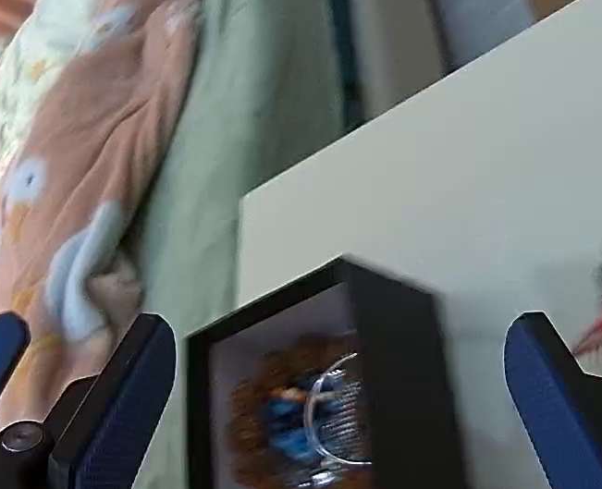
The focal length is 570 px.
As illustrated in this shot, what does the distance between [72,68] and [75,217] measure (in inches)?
7.85

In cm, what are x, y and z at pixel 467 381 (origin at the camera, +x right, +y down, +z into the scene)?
(6.3, 5.4, 20.9)

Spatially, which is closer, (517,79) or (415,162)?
(517,79)

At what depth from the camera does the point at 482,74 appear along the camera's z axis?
243 millimetres

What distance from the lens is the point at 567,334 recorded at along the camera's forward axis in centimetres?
18.3

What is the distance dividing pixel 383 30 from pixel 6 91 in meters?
0.843

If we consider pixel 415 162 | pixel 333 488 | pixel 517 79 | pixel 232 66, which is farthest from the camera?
pixel 232 66

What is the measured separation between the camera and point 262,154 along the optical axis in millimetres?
413

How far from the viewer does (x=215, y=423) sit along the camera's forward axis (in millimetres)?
245

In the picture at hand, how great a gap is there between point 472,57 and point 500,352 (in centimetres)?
74.3

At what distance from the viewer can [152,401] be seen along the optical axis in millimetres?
101

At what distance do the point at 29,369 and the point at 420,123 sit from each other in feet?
1.130

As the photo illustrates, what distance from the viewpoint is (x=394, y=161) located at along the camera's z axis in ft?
0.891

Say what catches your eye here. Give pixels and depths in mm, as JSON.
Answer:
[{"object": "box", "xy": [410, 372], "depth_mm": 191}]

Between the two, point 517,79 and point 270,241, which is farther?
point 270,241

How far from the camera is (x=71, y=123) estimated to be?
55.2cm

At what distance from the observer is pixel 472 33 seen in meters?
0.850

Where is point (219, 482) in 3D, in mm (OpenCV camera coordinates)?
(-36, 104, 231)
